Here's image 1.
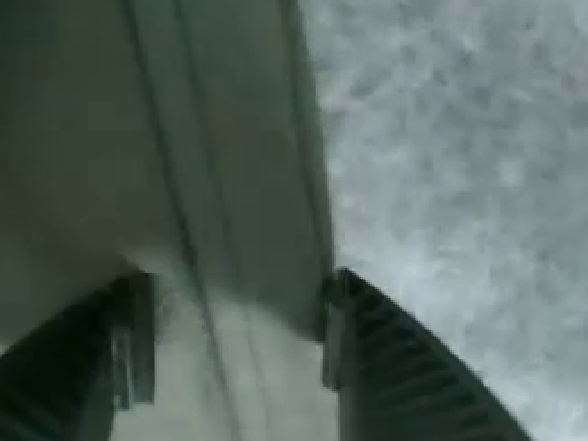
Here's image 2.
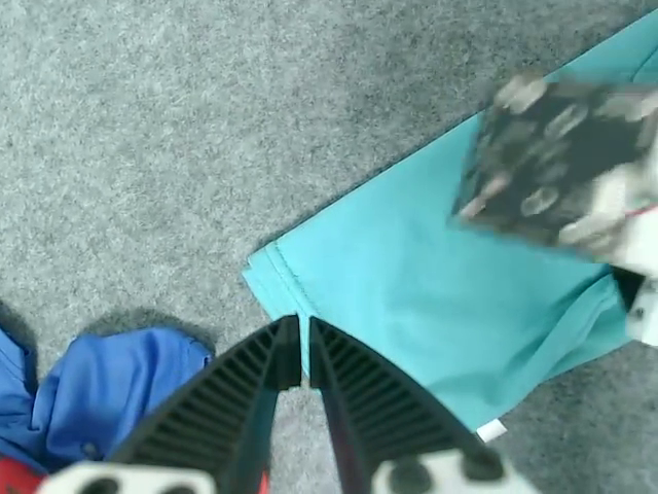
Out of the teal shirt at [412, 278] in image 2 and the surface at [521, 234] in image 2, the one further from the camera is the teal shirt at [412, 278] in image 2.
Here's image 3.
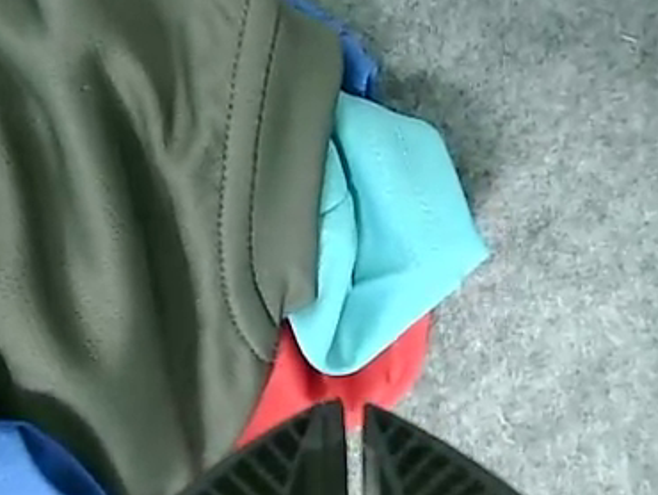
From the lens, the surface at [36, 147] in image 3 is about 0.17 m away.
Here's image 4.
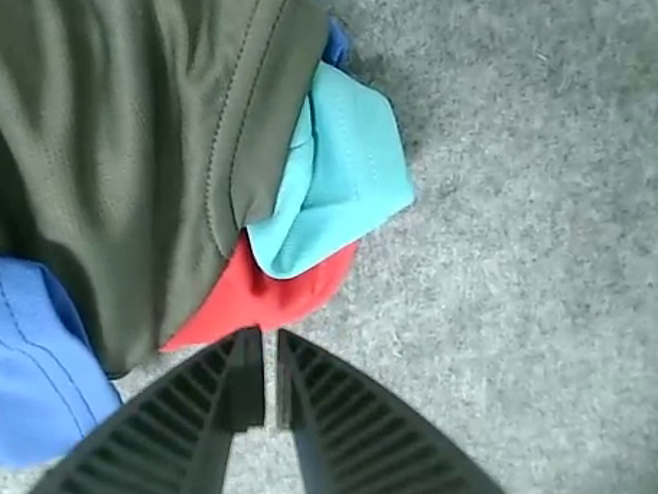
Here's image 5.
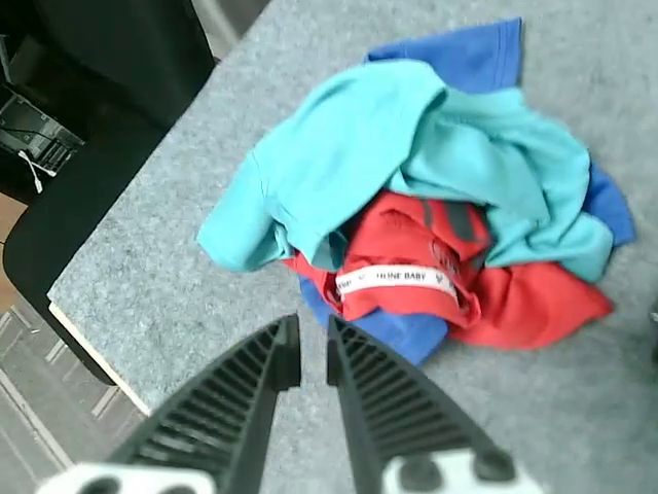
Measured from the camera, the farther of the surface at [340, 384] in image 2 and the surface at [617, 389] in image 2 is the surface at [617, 389] in image 2.
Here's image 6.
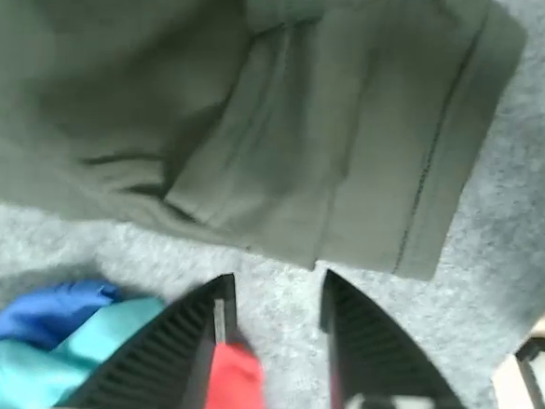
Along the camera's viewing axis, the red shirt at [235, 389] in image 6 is 0.20 m out.
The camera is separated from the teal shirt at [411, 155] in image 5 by 0.24 m.
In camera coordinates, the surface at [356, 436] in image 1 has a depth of 0.10 m.
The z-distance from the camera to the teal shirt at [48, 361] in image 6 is 0.17 m.
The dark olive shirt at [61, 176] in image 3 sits 0.17 m from the camera.
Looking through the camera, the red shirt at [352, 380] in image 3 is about 0.22 m away.
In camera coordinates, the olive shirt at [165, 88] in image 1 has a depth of 0.10 m.
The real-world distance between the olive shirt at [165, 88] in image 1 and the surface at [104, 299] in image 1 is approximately 0.03 m.
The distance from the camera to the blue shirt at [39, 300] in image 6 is 0.18 m.
